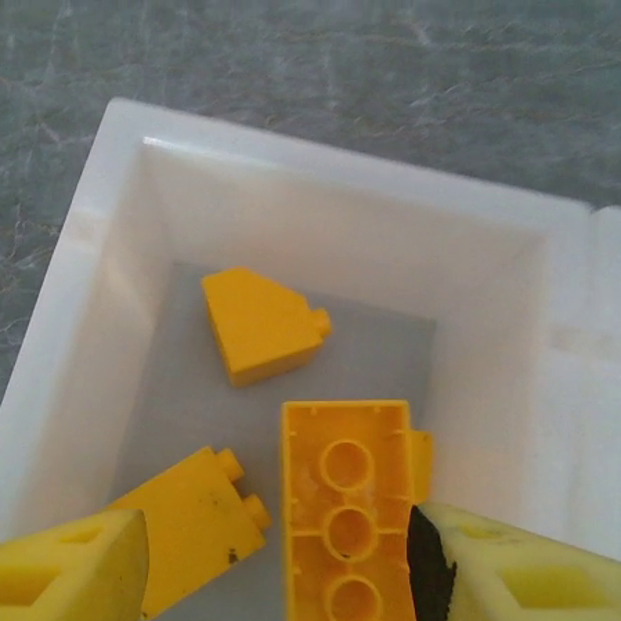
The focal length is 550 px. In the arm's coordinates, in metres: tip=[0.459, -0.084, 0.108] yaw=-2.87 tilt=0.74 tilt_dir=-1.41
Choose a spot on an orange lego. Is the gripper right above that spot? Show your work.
Orange lego: pixel (269, 332)
Going straight down, the gripper lands at: (252, 517)
Offset right in the image ≈ 0.004 m
Offset up in the image ≈ 0.053 m
Image right, in the arm's axes = (cos(yaw), sin(yaw)) = (cos(-2.87), sin(-2.87)) = (-0.963, -0.268)
Image up, in the arm's axes = (-sin(yaw), cos(yaw)) = (0.268, -0.963)
Move = offset right × image right + offset up × image up = 0.004 × (-0.963, -0.268) + 0.053 × (0.268, -0.963) = (0.010, -0.052) m
Target = tip + move = (0.459, -0.084) + (0.010, -0.052) = (0.469, -0.136) m
Distance to move = √(0.010² + (-0.052)²) = 0.053 m
Lined up (within 0.02 m)? 0.053 ≥ 0.02, so no
